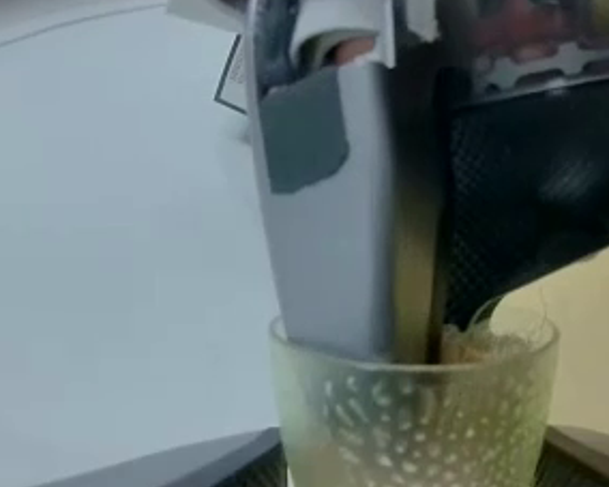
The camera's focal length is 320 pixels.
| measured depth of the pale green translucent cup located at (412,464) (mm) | 42 |
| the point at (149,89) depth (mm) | 1090 |
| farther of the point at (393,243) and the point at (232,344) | point at (232,344) |
